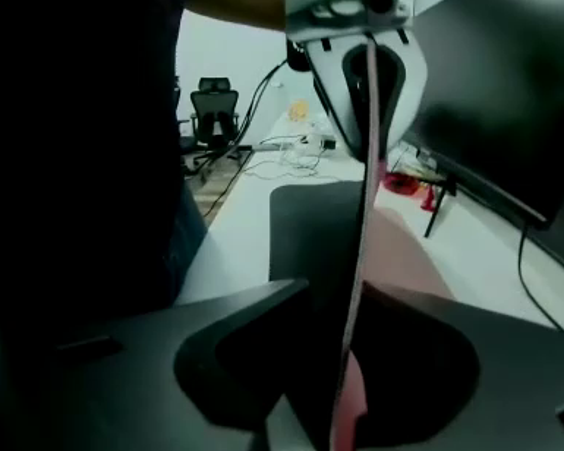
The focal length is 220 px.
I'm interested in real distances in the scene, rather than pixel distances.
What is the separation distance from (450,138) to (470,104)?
78mm

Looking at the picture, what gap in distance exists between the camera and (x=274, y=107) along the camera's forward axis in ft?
9.323

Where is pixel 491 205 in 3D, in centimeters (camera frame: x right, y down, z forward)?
(47.0, -2.1, 36.8)

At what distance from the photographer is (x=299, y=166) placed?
0.623 m

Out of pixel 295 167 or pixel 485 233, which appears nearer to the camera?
pixel 485 233

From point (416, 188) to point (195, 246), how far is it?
478 millimetres

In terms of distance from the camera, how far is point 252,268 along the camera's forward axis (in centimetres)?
30.9

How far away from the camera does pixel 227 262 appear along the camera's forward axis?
32.0 cm

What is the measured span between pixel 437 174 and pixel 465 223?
22.7cm

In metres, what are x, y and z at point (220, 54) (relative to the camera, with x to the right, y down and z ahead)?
(-0.983, -2.336, 2.554)

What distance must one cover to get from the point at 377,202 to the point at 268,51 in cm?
305.7

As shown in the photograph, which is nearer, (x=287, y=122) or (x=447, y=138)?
(x=447, y=138)

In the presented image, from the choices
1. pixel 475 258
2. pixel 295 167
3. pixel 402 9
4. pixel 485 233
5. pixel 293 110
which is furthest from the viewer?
pixel 293 110

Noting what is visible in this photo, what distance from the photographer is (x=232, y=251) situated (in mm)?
340

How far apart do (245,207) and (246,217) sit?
37 mm

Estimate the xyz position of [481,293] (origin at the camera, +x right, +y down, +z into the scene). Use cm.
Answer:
(25.3, 10.6, 22.3)

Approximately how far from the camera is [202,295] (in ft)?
0.900

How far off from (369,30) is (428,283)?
293 mm

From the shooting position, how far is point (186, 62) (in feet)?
8.713

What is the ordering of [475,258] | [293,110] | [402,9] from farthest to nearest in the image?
[293,110]
[475,258]
[402,9]

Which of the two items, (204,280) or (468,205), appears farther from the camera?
(468,205)

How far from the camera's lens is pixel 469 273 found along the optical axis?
254mm

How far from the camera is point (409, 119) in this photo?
0.129 meters
